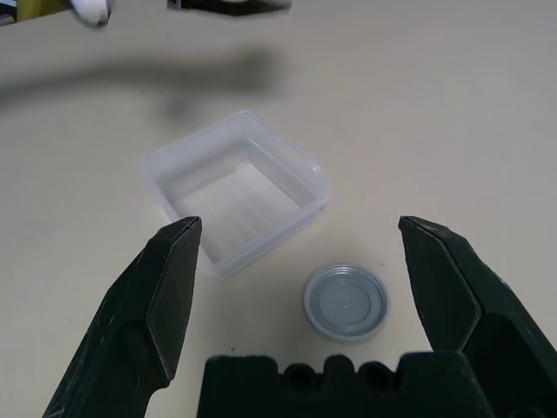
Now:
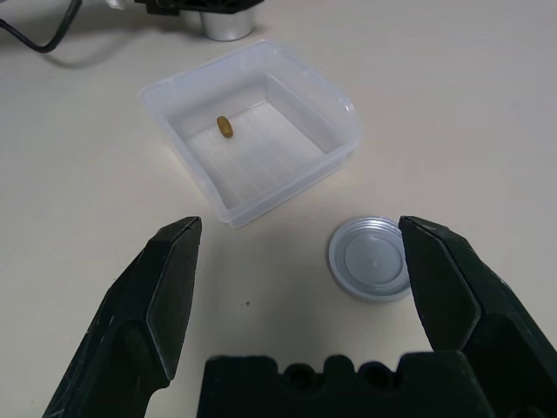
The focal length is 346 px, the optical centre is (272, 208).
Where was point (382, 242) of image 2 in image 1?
[352, 286]
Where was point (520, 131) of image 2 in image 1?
[471, 180]
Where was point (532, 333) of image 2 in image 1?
on the gripper
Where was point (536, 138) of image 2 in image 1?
[485, 186]
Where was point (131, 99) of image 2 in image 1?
[128, 164]
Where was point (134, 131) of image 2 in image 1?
[130, 192]
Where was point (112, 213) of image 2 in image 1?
[110, 270]
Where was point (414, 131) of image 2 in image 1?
[380, 184]
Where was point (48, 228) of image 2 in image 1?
[51, 286]
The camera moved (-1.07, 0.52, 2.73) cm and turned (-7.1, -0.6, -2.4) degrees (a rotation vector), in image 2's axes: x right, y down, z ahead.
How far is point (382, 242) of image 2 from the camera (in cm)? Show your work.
Match in image 1: (352, 286)
Lens distortion: small
Corrected for the turn = (352, 286) rotated by (7.1, 0.6, 2.4) degrees = (352, 245)
Parallax in x = 352 − 382 = -30 px
Pixels from centre = 352 − 272 = 80 px
Depth = (focal length × move right − pixels from centre × move ahead) / parallax = (346 × (-1.07) − 80 × 2.73) / (-30) = (-370.22 − 218.4) / (-30) = -588.62 / (-30) = 19.6 cm
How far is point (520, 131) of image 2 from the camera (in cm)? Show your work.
Match in image 1: (471, 180)
Lens distortion: small
Corrected for the turn = (471, 180) rotated by (7.1, 0.6, 2.4) degrees = (481, 145)
Parallax in x = 481 − 520 = -39 px
Pixels from centre = 481 − 272 = 209 px
Depth = (focal length × move right − pixels from centre × move ahead) / parallax = (346 × (-1.07) − 209 × 2.73) / (-39) = (-370.22 − 570.57) / (-39) = -940.79 / (-39) = 24.1 cm
